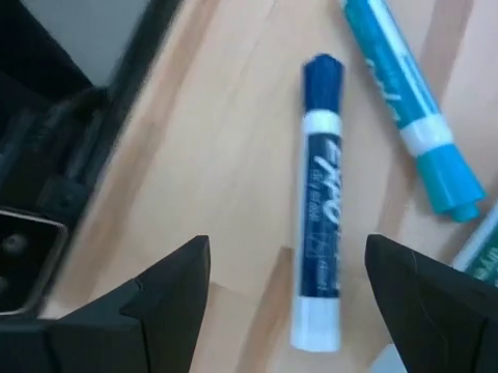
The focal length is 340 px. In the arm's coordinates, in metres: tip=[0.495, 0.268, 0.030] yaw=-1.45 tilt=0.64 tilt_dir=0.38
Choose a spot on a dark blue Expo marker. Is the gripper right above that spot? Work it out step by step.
Dark blue Expo marker: pixel (322, 197)
Going straight down, the gripper lands at: (293, 250)
Error right in the picture ≈ 0.012 m
Error up in the picture ≈ 0.020 m
Picture right, in the arm's axes = (cos(yaw), sin(yaw)) = (cos(-1.45), sin(-1.45)) = (0.121, -0.993)
Picture up, in the arm's axes = (-sin(yaw), cos(yaw)) = (0.993, 0.121)
Move = error right * picture right + error up * picture up = 0.012 * (0.121, -0.993) + 0.020 * (0.993, 0.121) = (0.021, -0.009) m
New position = tip + move = (0.495, 0.268) + (0.021, -0.009) = (0.516, 0.259) m
Distance to move = sqrt(0.021^2 + (-0.009)^2) = 0.023 m
Lined up (within 0.02 m)? 0.023 >= 0.02, so no
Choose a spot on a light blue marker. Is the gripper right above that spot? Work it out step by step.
Light blue marker: pixel (410, 98)
Going straight down, the gripper lands at: (293, 250)
Error right in the picture ≈ 0.048 m
Error up in the picture ≈ 0.058 m
Picture right, in the arm's axes = (cos(yaw), sin(yaw)) = (cos(-1.45), sin(-1.45)) = (0.121, -0.993)
Picture up, in the arm's axes = (-sin(yaw), cos(yaw)) = (0.993, 0.121)
Move = error right * picture right + error up * picture up = 0.048 * (0.121, -0.993) + 0.058 * (0.993, 0.121) = (0.063, -0.041) m
New position = tip + move = (0.495, 0.268) + (0.063, -0.041) = (0.558, 0.227) m
Distance to move = sqrt(0.063^2 + (-0.041)^2) = 0.075 m
Lined up (within 0.02 m)? 0.075 >= 0.02, so no
